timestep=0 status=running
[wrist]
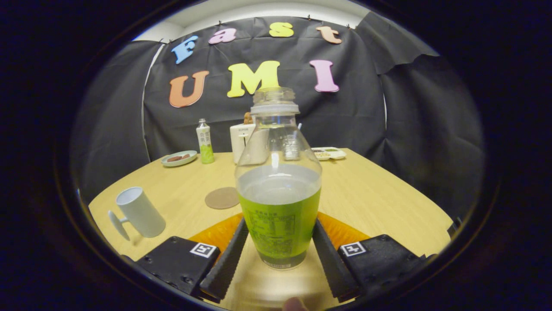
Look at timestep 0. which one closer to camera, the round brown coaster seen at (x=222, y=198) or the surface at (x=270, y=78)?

It looks like the round brown coaster seen at (x=222, y=198) is nearer.

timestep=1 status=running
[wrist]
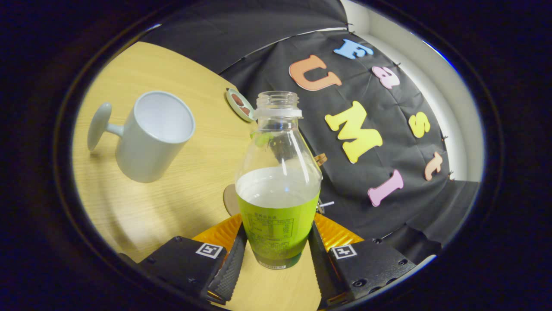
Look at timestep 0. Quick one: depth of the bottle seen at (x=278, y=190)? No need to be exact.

The camera is 83 millimeters from the bottle seen at (x=278, y=190).

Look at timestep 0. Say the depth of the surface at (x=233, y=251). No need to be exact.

Roughly 77 millimeters.

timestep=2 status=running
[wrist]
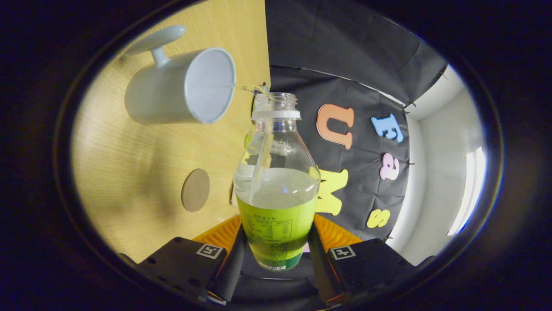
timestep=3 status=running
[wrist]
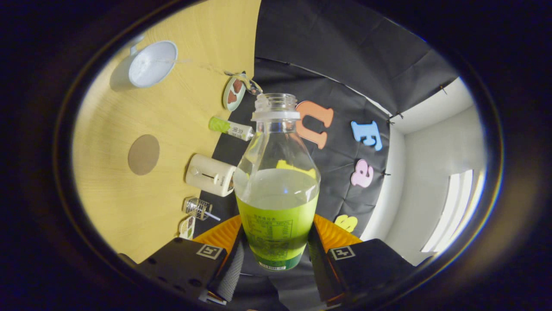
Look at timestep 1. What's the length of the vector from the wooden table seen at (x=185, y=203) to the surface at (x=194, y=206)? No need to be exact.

Just about 16 millimeters.

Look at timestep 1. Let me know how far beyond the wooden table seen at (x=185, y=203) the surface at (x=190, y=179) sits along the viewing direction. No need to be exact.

by 35 millimeters

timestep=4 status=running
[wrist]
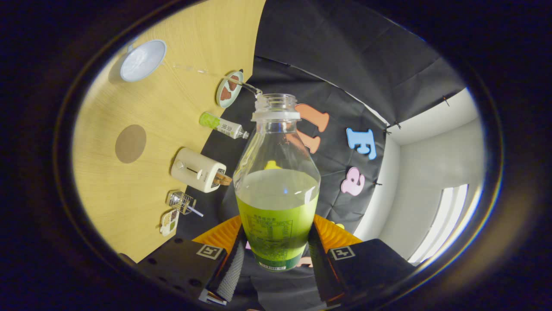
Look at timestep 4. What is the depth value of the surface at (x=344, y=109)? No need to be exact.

941 millimeters, roughly.

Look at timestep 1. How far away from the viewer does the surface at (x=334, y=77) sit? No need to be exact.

Around 680 millimeters.

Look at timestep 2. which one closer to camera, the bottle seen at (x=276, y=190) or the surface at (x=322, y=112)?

The bottle seen at (x=276, y=190) sits closer.

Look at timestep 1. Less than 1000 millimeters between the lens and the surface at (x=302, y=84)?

Yep

